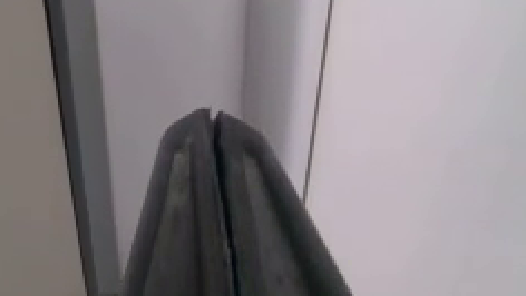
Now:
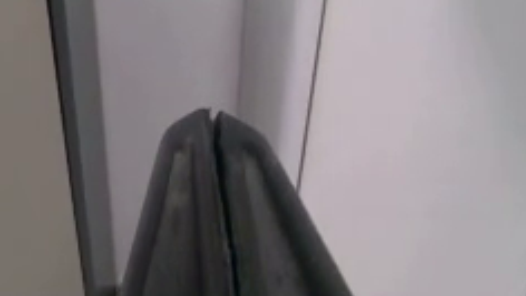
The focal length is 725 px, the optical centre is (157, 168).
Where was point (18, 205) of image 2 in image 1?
[20, 219]
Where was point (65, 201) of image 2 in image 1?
[67, 214]
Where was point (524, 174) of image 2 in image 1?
out of view
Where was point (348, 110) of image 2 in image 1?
[355, 119]
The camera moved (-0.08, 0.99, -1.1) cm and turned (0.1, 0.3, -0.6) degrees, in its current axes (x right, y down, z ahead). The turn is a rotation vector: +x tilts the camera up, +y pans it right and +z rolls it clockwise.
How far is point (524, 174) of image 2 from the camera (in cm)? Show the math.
Match in image 1: out of view, so can't triangulate
Estimated depth ≈ 59.8 cm
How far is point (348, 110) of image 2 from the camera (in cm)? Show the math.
Match in image 1: (355, 119)
Lens distortion: small
With the camera's turn undone = (355, 119) rotated by (-0.1, -0.3, 0.6) degrees = (351, 122)
Shift in y = 122 - 110 = 12 px
Pixels from centre = 122 - 168 = -46 px
Depth = (focal length × move down - pixels from centre × move ahead) / shift = (725 × 0.99 - (-46) × (-1.1)) / 12 = (717.75 - 50.6) / 12 = 667.15 / 12 = 55.6 cm
